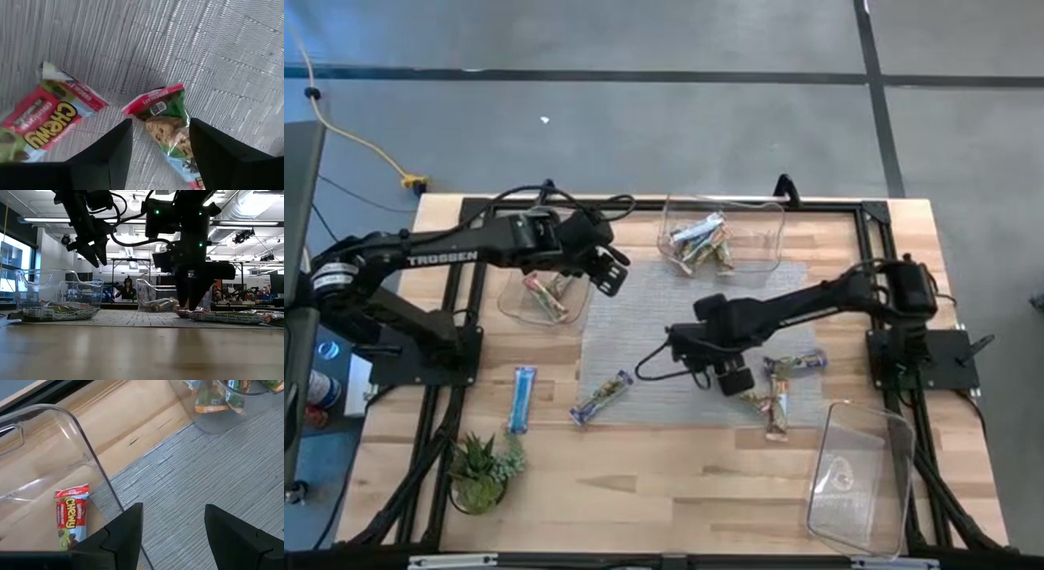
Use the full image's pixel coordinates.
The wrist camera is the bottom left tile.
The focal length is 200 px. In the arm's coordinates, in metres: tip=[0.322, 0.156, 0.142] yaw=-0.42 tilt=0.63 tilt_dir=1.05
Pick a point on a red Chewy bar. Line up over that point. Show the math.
Red Chewy bar: pixel (71, 517)
Spot straight below the gripper: (159, 525)
Error right in the image ≈ -0.100 m
Error up in the image ≈ 0.007 m
Image right, in the arm's axes = (cos(yaw), sin(yaw)) = (cos(-0.42), sin(-0.42)) = (0.913, -0.408)
Image up, in the arm's axes = (-sin(yaw), cos(yaw)) = (0.408, 0.913)
Move = error right × image right + error up × image up = -0.100 × (0.913, -0.408) + 0.007 × (0.408, 0.913) = (-0.088, 0.047) m
New position = tip + move = (0.322, 0.156) + (-0.088, 0.047) = (0.234, 0.203) m
Distance to move = √((-0.088)² + 0.047²) = 0.100 m
Lined up before moving (within 0.02 m)? 0.100 ≥ 0.02, so no
